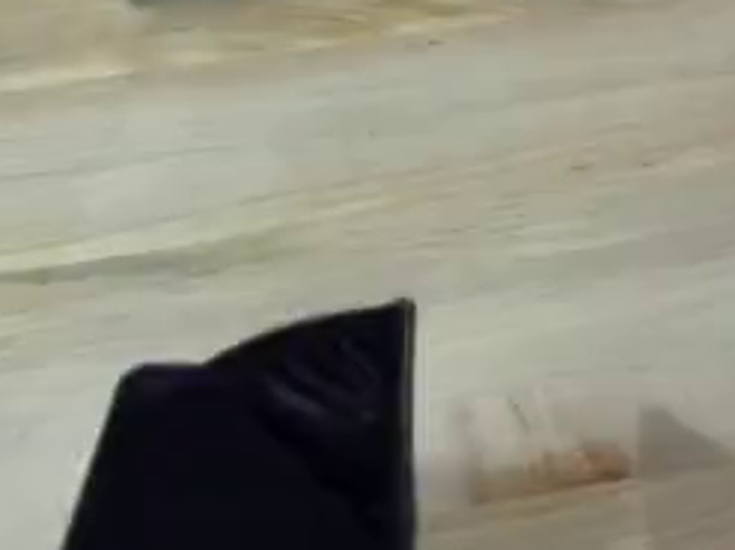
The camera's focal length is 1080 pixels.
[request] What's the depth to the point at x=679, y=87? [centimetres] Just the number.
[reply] 52.3
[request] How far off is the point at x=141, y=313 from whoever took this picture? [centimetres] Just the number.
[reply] 50.2
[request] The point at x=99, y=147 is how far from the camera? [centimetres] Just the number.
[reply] 52.5
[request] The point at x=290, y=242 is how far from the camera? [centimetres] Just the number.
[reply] 50.9
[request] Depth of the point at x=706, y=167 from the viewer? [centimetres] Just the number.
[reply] 51.1
